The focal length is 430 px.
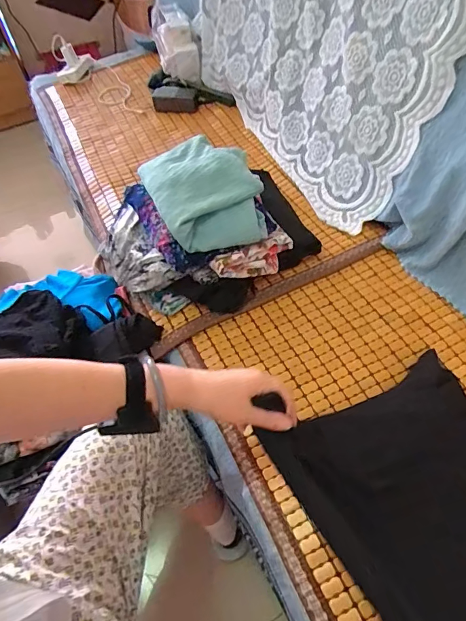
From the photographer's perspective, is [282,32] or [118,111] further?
[118,111]

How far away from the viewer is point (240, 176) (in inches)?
29.67

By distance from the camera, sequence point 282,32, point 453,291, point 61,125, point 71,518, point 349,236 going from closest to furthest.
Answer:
point 71,518 < point 453,291 < point 349,236 < point 282,32 < point 61,125

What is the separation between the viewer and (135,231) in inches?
31.36

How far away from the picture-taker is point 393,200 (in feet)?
2.726

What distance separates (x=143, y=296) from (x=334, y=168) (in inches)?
19.57

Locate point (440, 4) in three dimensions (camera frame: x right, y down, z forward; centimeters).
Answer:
(34.4, -50.7, 70.7)

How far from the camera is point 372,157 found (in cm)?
86.6

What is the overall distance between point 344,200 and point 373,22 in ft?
1.090

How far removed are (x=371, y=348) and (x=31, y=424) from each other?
0.543 metres

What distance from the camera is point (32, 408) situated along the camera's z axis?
1.281 feet

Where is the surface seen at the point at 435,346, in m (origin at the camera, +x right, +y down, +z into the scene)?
(0.347, 0.061, 0.729)

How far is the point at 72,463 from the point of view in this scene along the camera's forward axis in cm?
56.6

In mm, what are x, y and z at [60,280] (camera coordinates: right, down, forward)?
(-356, -61, 879)

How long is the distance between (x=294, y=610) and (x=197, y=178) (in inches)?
26.78

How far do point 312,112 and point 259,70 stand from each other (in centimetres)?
23.9

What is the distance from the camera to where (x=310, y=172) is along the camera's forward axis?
38.83 inches

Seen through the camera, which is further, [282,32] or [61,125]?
[61,125]

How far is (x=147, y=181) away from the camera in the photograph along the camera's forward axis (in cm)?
77.8

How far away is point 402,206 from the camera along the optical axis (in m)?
0.809

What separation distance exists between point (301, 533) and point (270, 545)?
66mm

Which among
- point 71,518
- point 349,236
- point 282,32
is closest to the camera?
point 71,518

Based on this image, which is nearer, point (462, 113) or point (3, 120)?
point (462, 113)
